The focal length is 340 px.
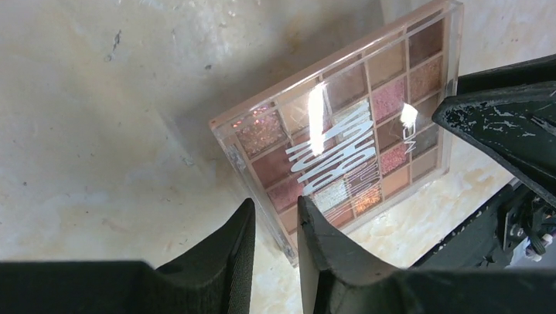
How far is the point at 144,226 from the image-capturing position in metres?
0.14

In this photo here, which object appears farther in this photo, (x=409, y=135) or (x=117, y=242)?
(x=409, y=135)

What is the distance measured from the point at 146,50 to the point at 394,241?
0.689ft

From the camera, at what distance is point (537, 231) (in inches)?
13.81

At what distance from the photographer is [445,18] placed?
13.1cm

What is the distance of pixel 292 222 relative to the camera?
0.16m

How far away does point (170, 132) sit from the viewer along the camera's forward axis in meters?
0.13

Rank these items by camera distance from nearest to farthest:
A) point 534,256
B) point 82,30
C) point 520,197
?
point 82,30 < point 520,197 < point 534,256

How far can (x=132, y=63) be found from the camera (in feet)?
0.39

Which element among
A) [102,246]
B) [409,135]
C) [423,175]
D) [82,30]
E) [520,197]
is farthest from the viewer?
[520,197]

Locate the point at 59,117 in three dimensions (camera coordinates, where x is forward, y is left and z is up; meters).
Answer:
(0.112, 0.074, 0.013)

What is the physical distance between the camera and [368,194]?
0.17 metres

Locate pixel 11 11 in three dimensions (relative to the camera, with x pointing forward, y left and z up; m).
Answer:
(0.097, 0.078, 0.043)

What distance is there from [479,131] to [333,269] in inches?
4.42

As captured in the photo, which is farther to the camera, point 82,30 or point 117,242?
point 117,242

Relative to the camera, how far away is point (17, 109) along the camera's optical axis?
105mm

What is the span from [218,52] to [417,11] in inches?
3.12

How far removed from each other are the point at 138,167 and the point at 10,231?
4.7 centimetres

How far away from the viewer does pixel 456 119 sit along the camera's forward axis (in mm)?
147

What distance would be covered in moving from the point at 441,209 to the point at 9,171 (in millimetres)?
273

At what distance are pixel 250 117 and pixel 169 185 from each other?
0.157 feet

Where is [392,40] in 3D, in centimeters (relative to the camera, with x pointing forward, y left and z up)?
(12.8, -4.4, 4.5)

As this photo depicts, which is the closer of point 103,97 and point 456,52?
point 103,97
